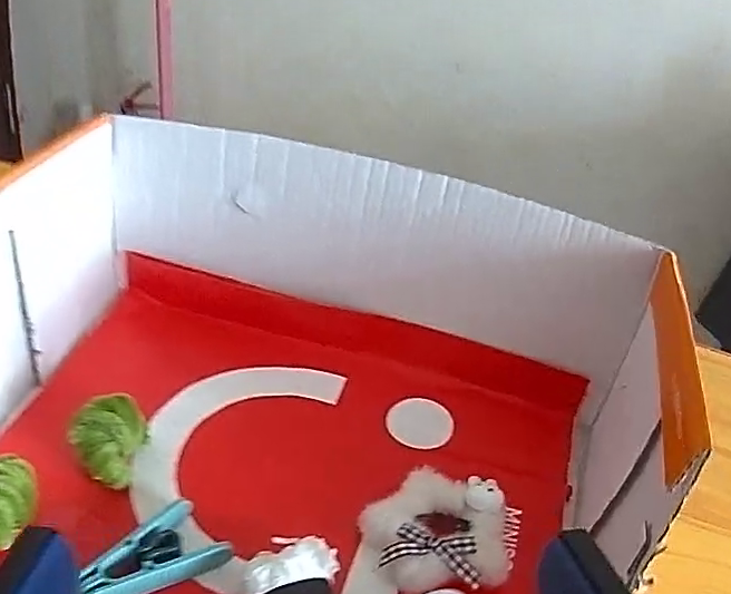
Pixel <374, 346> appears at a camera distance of 35.5 cm.
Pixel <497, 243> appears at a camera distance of 31.5 cm.
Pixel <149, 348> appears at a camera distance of 34.5 cm.
